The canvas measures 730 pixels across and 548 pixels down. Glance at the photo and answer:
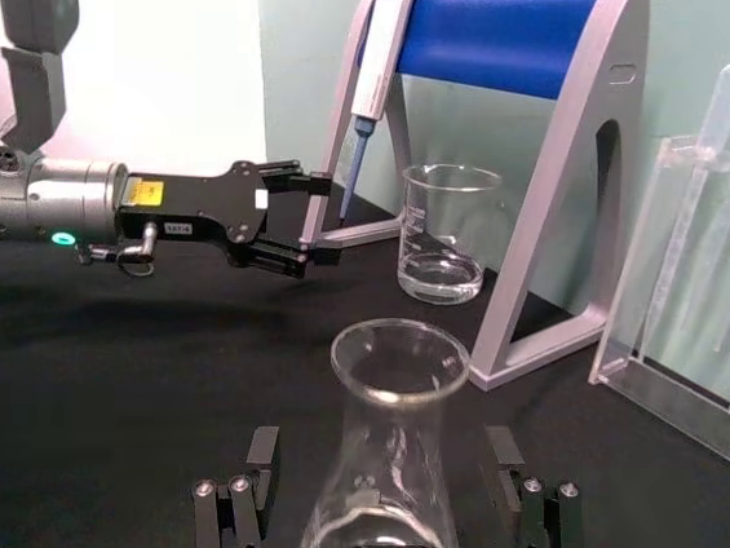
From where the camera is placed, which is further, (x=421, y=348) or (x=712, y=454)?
(x=712, y=454)

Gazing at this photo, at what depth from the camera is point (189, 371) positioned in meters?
0.38

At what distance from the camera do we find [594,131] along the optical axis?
12.96 inches

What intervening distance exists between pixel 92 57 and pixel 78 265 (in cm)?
52.2

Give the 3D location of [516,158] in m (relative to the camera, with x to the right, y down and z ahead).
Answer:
(0.153, -0.117, 0.517)

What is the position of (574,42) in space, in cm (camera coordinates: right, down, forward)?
(13.4, -14.8, 32.6)

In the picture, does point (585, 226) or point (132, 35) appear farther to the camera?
point (132, 35)

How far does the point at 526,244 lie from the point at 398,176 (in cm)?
32.1

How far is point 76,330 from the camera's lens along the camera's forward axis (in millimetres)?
424

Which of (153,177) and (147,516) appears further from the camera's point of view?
(153,177)

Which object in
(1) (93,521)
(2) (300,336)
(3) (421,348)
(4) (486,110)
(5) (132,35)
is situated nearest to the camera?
(3) (421,348)

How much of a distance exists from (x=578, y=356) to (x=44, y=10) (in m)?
0.42

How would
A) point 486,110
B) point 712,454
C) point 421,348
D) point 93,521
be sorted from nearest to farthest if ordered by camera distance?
point 421,348 → point 93,521 → point 712,454 → point 486,110

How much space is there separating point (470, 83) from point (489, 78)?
0.02 metres

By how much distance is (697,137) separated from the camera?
0.33m

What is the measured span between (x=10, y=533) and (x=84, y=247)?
0.587ft

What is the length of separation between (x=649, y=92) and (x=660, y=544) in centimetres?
31.3

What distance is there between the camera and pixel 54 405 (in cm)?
34.2

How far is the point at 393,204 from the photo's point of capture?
71.8cm

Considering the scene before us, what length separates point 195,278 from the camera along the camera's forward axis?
0.52 metres

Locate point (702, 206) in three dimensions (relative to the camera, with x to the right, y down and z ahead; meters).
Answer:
(0.229, -0.046, 0.346)

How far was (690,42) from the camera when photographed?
0.36 meters

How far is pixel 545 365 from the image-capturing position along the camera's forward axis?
1.343ft
